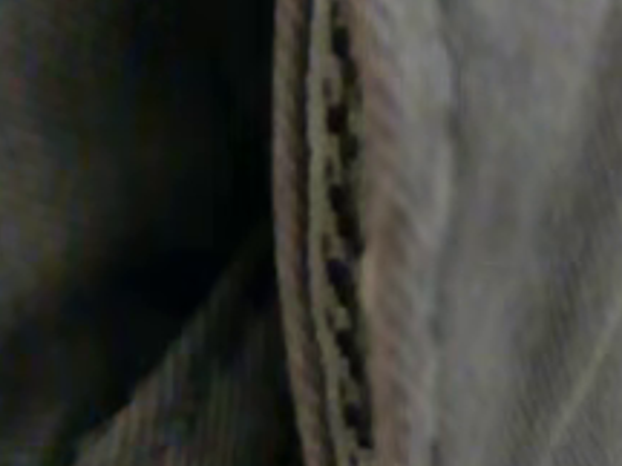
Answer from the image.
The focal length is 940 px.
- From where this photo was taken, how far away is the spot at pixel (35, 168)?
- 8.1 centimeters
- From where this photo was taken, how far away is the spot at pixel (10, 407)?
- 8.4 centimeters
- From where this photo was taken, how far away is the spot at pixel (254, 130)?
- 8.5 centimeters
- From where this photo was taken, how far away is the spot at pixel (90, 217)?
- 8.3 centimeters
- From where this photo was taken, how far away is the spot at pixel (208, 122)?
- 8.5 centimeters
